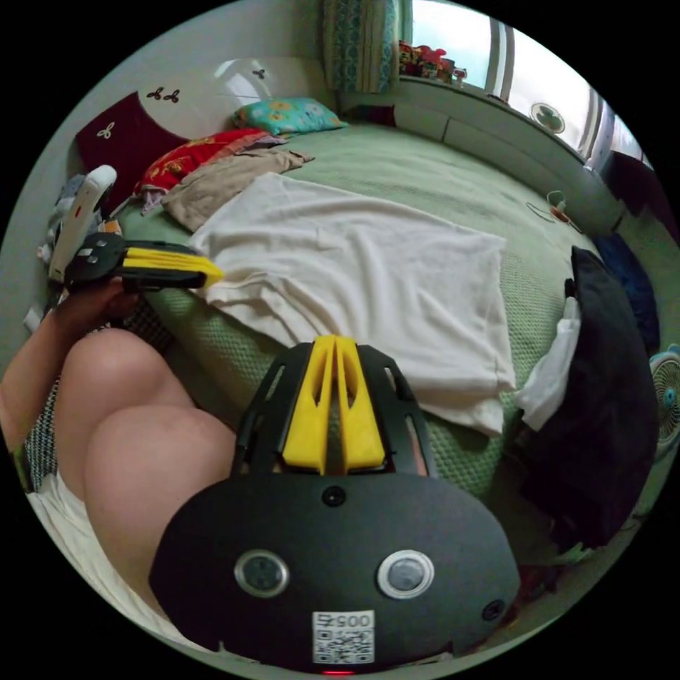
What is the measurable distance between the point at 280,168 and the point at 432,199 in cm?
42.3

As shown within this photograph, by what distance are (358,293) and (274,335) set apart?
0.121m

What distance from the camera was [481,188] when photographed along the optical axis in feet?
1.641

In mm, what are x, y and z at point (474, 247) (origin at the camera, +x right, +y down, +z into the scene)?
(253, -175, 301)

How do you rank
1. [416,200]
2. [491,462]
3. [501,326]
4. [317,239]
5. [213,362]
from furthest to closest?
[416,200], [317,239], [213,362], [501,326], [491,462]

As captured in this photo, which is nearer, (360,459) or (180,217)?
(360,459)

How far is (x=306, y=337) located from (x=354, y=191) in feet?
1.227

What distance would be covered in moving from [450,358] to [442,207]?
38.2cm

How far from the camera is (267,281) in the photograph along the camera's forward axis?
25.9cm

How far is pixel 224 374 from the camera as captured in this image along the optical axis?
25.0cm

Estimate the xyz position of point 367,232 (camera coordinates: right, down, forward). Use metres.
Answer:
(0.048, -0.184, 0.313)

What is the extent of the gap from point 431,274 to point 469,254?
0.109 m

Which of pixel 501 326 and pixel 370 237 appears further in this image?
pixel 370 237

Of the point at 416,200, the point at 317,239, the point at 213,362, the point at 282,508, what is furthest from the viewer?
the point at 416,200

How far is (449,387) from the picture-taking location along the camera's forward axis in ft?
0.598

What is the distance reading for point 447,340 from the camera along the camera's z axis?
22.4 centimetres

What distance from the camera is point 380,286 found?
264 millimetres

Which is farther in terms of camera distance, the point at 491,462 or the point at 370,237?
the point at 370,237

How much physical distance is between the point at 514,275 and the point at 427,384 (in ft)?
0.965

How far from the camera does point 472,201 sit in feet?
1.307

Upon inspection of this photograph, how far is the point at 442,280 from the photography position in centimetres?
26.7

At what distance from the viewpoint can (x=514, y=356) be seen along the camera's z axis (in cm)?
20.8

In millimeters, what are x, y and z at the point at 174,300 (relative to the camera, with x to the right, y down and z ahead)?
(-315, -76, 298)
